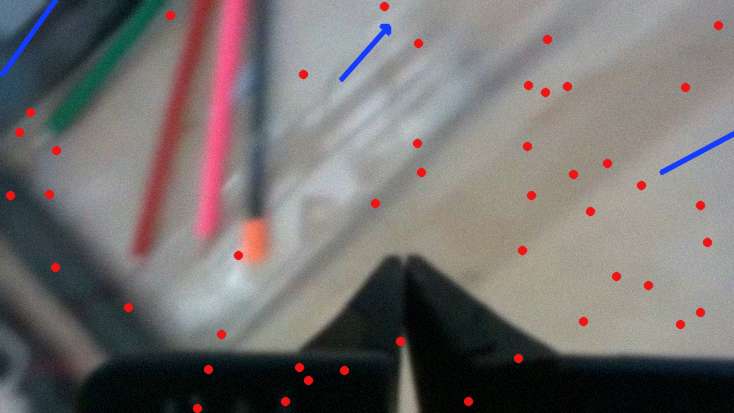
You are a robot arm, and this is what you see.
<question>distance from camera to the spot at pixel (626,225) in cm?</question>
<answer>~21.3 cm</answer>
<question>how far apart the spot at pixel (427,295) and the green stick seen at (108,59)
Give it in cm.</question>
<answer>~22.7 cm</answer>
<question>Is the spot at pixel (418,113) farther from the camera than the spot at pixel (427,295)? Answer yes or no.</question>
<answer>yes</answer>
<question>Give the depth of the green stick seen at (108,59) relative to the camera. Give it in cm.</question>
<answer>~21.4 cm</answer>
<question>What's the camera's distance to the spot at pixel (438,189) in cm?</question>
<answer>~21.6 cm</answer>
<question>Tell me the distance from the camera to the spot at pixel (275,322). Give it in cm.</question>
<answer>~22.5 cm</answer>
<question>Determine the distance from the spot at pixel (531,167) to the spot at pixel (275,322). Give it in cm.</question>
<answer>~16.7 cm</answer>
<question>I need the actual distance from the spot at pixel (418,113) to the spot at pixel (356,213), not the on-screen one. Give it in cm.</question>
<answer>~6.4 cm</answer>
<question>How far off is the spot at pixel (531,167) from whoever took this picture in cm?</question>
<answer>~21.3 cm</answer>
